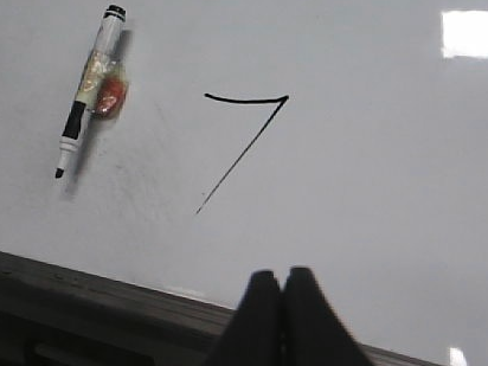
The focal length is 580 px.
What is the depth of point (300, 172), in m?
0.37
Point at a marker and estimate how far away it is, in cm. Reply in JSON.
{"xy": [96, 66], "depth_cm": 43.4}
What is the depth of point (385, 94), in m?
0.36
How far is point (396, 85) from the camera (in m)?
0.36
